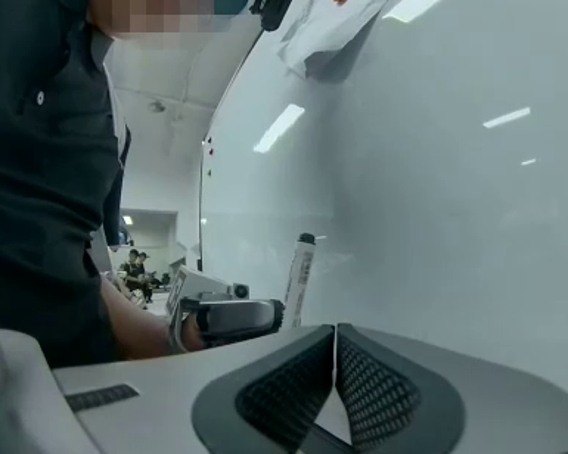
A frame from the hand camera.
(1) How long would a straight line from the point at 168,246 to the marker at pixel 301,274 be? Answer in centimeters. Number only.
Solution: 473.8
(2) Is the whiteboard at pixel 503,184 nearer the camera than the point at 168,246, or is it the reverse?
Solution: whiteboard at pixel 503,184
(3) Is the point at 180,151 farther from the camera than the point at 267,80?
Solution: Yes.
(4) What is the Euclidean distance between the whiteboard at pixel 503,184 and the point at 136,187? Answer in centimeters. Number only.
Solution: 446.5
(5) Quick one: the marker at pixel 301,274 or the point at 362,165, which is farther out from the camera?
Solution: point at 362,165
(6) Range to the point at 379,117? Answer in centimeters. Number only.
Solution: 18.7
(7) Estimate depth: the point at 437,177. Answer in centimeters. Number only.
Solution: 14.0
(8) Estimate the distance from the camera to the point at 136,187. Answer in centimeters. Number only.
Solution: 362.2
